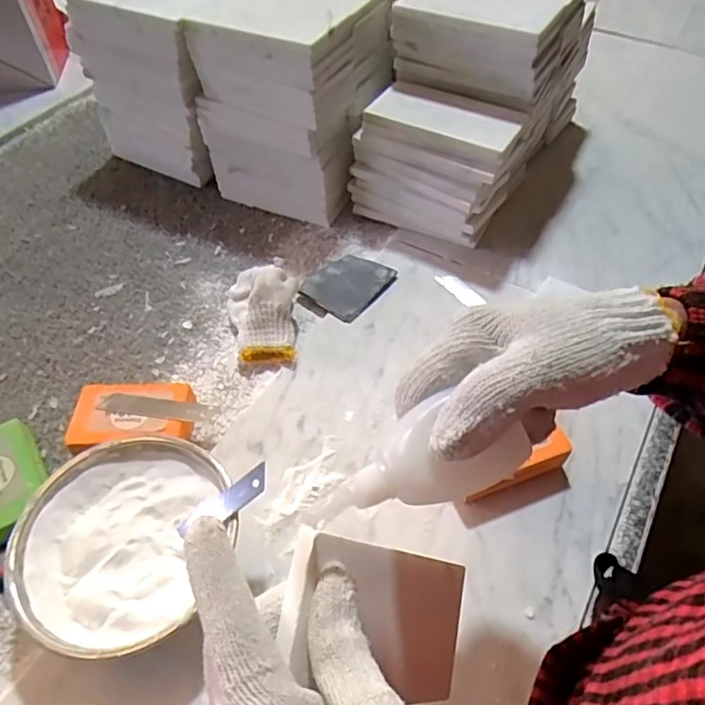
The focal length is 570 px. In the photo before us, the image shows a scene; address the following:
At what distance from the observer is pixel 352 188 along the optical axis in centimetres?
66.8

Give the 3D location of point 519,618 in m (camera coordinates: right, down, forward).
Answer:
(0.116, 0.184, 0.391)

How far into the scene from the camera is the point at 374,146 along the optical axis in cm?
60.9

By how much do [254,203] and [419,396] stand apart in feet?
1.708

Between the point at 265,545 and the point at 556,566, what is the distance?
0.214 metres

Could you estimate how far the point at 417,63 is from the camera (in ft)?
2.001

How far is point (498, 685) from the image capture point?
0.364 metres

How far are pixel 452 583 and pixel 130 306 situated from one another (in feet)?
1.440

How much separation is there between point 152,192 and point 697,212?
26.41 inches

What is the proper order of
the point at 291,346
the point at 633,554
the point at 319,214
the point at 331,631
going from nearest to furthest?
1. the point at 331,631
2. the point at 633,554
3. the point at 291,346
4. the point at 319,214

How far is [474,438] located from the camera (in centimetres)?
22.9

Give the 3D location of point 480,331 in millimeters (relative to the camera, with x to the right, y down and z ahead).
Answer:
(57, -9, 255)

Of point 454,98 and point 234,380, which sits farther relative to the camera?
point 454,98

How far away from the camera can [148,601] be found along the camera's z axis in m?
0.362

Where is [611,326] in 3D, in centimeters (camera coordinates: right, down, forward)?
(11.3, -1.1, 24.7)

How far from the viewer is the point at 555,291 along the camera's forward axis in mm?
579

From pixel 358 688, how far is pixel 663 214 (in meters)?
0.641

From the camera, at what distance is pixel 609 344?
0.791ft

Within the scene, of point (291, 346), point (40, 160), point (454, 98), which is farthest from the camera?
point (40, 160)

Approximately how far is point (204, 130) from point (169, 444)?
411 millimetres

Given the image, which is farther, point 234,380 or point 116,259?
point 116,259

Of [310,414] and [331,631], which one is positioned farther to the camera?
[310,414]

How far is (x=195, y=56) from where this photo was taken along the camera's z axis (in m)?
0.602
